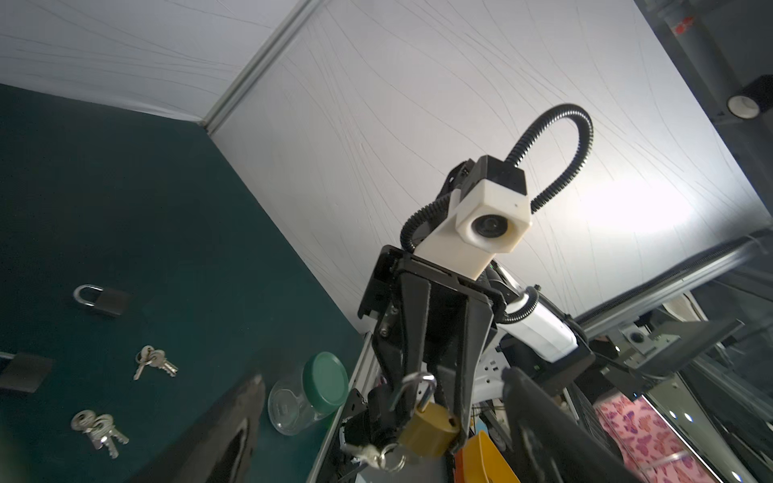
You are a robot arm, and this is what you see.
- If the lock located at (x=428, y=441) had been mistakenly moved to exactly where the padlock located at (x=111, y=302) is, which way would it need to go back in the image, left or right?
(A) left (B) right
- (B) right
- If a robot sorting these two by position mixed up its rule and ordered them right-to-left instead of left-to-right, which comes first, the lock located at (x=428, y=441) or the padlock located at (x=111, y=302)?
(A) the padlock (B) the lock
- (B) the lock
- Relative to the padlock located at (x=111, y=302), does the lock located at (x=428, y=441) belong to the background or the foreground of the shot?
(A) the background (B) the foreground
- (B) the foreground
